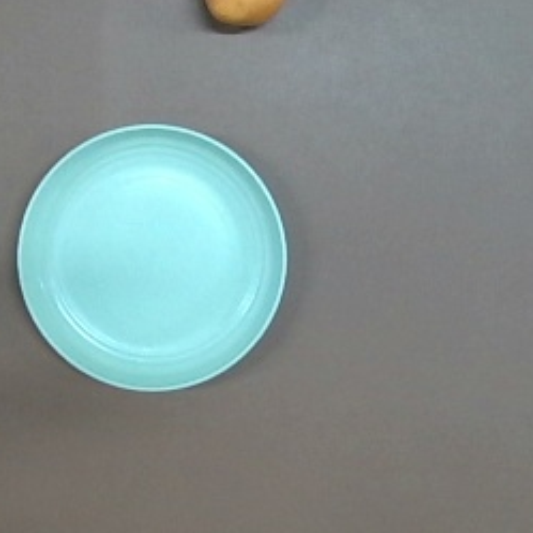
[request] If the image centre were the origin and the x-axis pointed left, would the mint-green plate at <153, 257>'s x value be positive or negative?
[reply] positive
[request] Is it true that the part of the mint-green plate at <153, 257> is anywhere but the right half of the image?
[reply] yes
